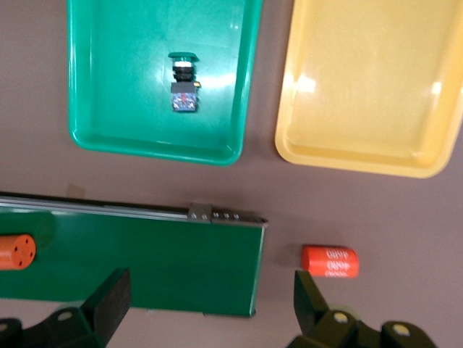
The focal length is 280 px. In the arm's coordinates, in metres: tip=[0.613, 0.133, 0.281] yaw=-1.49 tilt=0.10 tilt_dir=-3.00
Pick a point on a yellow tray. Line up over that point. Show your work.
Yellow tray: pixel (370, 103)
Going straight down, the gripper lands at: (223, 174)
Offset right in the picture ~ 0.223 m
Offset up in the picture ~ 0.108 m
Picture right, in the arm's axes = (cos(yaw), sin(yaw)) = (cos(-1.49), sin(-1.49)) = (0.081, -0.997)
Picture up, in the arm's axes = (-sin(yaw), cos(yaw)) = (0.997, 0.081)
Move = offset right * picture right + offset up * picture up = 0.223 * (0.081, -0.997) + 0.108 * (0.997, 0.081) = (0.126, -0.214) m
New position = tip + move = (0.613, 0.133) + (0.126, -0.214) = (0.739, -0.081) m
Length of the move = sqrt(0.126**2 + (-0.214)**2) = 0.248 m
Already lined up (within 0.02 m)? 0.248 >= 0.02, so no
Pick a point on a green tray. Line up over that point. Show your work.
Green tray: pixel (123, 40)
Going straight down, the gripper lands at: (223, 174)
Offset right in the picture ~ -0.139 m
Offset up in the picture ~ 0.199 m
Picture right, in the arm's axes = (cos(yaw), sin(yaw)) = (cos(-1.49), sin(-1.49)) = (0.081, -0.997)
Picture up, in the arm's axes = (-sin(yaw), cos(yaw)) = (0.997, 0.081)
Move = offset right * picture right + offset up * picture up = -0.139 * (0.081, -0.997) + 0.199 * (0.997, 0.081) = (0.187, 0.155) m
New position = tip + move = (0.613, 0.133) + (0.187, 0.155) = (0.800, 0.288) m
Length of the move = sqrt(0.187**2 + 0.155**2) = 0.243 m
Already lined up (within 0.02 m)? 0.243 >= 0.02, so no
